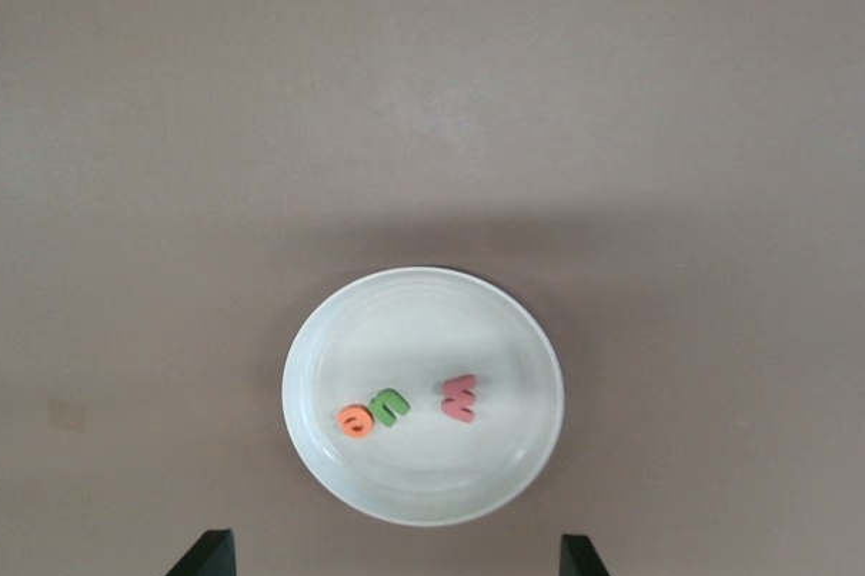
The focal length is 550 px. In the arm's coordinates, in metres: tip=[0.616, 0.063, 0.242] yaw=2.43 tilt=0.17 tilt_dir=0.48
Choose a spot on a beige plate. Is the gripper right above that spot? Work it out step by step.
Beige plate: at (407, 321)
Where the gripper would land: (442, 334)
Error right in the image ≈ -0.025 m
Error up in the image ≈ 0.009 m
Image right, in the arm's axes = (cos(yaw), sin(yaw)) = (cos(2.43), sin(2.43)) = (-0.757, 0.653)
Image up, in the arm's axes = (-sin(yaw), cos(yaw)) = (-0.653, -0.757)
Move = error right × image right + error up × image up = -0.025 × (-0.757, 0.653) + 0.009 × (-0.653, -0.757) = (0.013, -0.023) m
Target = tip + move = (0.616, 0.063) + (0.013, -0.023) = (0.629, 0.040) m
Length of the move = √(0.013² + (-0.023)²) = 0.026 m
Lined up (within 0.02 m)? 0.026 ≥ 0.02, so no
